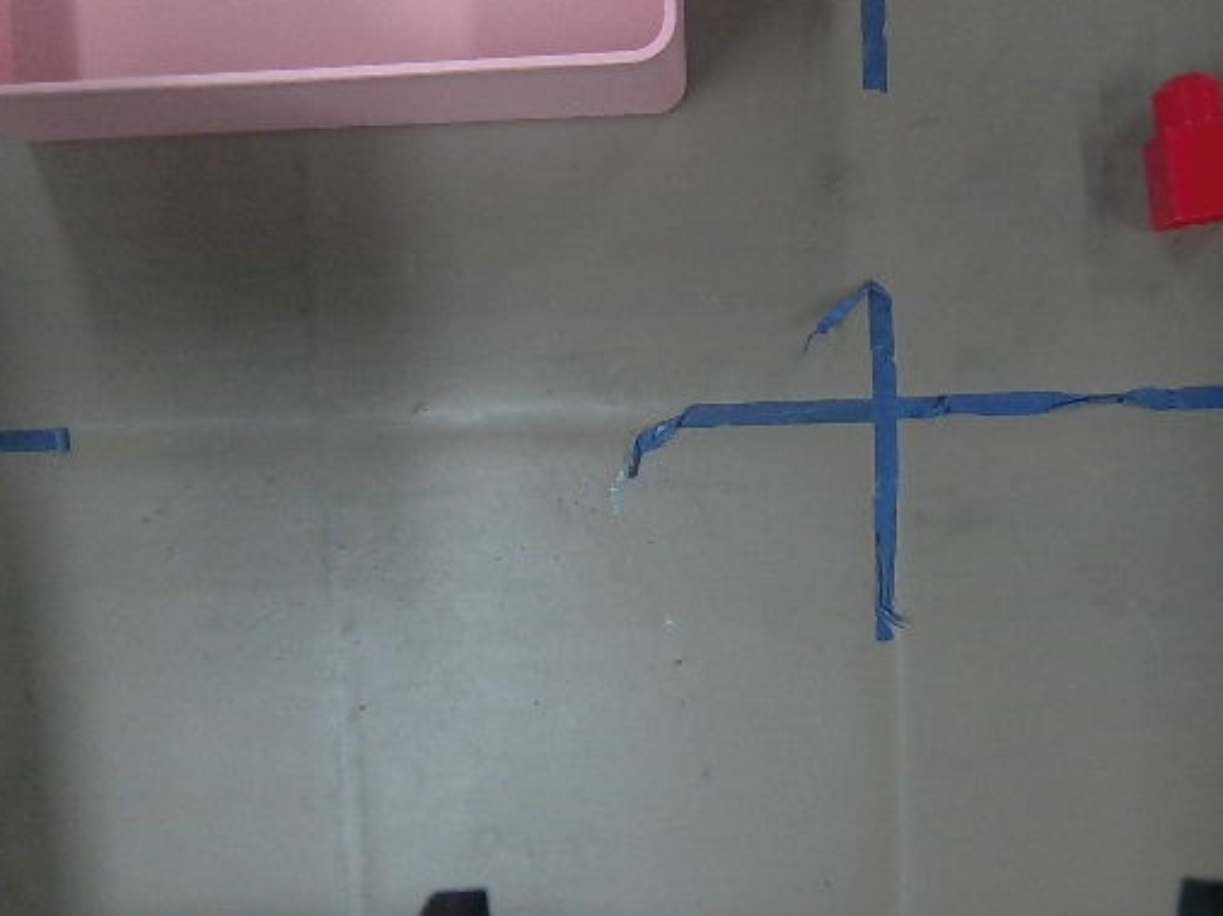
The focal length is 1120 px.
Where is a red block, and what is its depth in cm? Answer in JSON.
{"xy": [1192, 148], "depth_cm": 43.9}
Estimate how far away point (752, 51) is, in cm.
47.7
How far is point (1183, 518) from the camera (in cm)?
48.1
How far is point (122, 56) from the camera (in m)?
0.495
